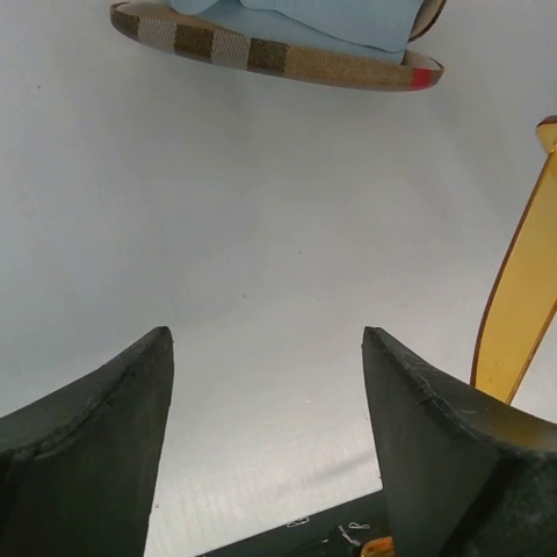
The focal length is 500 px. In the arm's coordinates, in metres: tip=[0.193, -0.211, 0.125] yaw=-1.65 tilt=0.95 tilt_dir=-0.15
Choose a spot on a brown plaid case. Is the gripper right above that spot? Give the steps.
Brown plaid case: at (176, 34)
Spot straight below the gripper: (248, 330)
Gap right in the image ≈ -0.034 m
Gap up in the image ≈ 0.129 m
Image right, in the arm's axes = (cos(yaw), sin(yaw)) = (cos(-1.65), sin(-1.65)) = (-0.079, -0.997)
Image up, in the arm's axes = (-sin(yaw), cos(yaw)) = (0.997, -0.079)
Move = gap right × image right + gap up × image up = -0.034 × (-0.079, -0.997) + 0.129 × (0.997, -0.079) = (0.131, 0.024) m
New position = tip + move = (0.193, -0.211) + (0.131, 0.024) = (0.324, -0.187) m
Length of the move = √(0.131² + 0.024²) = 0.133 m
Lined up (within 0.02 m)? 0.133 ≥ 0.02, so no
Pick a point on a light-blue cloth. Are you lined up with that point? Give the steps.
Light-blue cloth: at (361, 28)
Spot straight below the gripper: (248, 330)
Gap right in the image ≈ 0.058 m
Gap up in the image ≈ 0.156 m
Image right, in the arm's axes = (cos(yaw), sin(yaw)) = (cos(-1.65), sin(-1.65)) = (-0.079, -0.997)
Image up, in the arm's axes = (-sin(yaw), cos(yaw)) = (0.997, -0.079)
Move = gap right × image right + gap up × image up = 0.058 × (-0.079, -0.997) + 0.156 × (0.997, -0.079) = (0.151, -0.070) m
New position = tip + move = (0.193, -0.211) + (0.151, -0.070) = (0.344, -0.281) m
Length of the move = √(0.151² + (-0.070)²) = 0.166 m
Lined up (within 0.02 m)? 0.166 ≥ 0.02, so no
